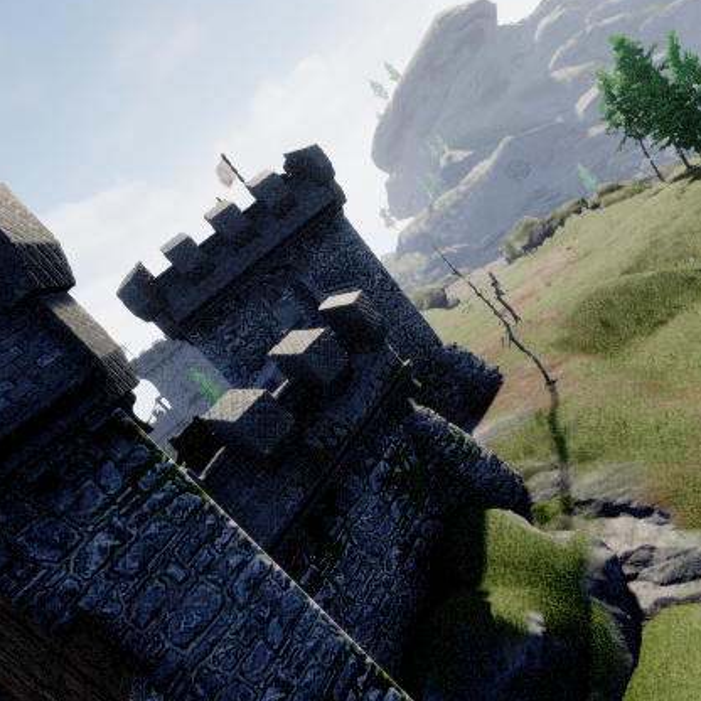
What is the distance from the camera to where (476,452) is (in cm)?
1951

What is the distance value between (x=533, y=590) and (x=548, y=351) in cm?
1547

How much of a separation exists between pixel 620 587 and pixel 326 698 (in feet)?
30.8

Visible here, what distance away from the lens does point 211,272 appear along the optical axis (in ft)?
84.2

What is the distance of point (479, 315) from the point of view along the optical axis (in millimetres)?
53012

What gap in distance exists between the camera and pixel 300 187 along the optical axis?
87.7 ft

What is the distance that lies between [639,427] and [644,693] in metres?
9.34

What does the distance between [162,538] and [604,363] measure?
2156cm

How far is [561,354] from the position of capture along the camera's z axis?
88.4 feet

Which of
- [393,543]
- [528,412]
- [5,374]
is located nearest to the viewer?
[5,374]

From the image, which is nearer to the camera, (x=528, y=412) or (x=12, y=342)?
(x=12, y=342)

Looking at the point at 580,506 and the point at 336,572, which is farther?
the point at 580,506

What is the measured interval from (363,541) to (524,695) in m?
5.97

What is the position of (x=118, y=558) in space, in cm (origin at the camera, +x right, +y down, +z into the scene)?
(-333, 303, 809)

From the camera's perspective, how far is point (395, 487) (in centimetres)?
1817

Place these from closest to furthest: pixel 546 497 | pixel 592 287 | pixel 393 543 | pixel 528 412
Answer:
pixel 393 543
pixel 546 497
pixel 528 412
pixel 592 287

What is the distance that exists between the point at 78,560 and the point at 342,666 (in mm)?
4861

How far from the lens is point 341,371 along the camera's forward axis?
16.8 meters

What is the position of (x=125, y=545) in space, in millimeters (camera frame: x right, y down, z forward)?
(-3280, 2875, 8194)

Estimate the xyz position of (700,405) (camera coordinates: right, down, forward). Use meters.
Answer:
(12.31, 1.94, 18.05)

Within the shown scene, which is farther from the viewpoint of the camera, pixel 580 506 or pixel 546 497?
pixel 546 497

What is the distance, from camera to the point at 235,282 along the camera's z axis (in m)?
26.1

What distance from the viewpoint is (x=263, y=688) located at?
28.5 feet
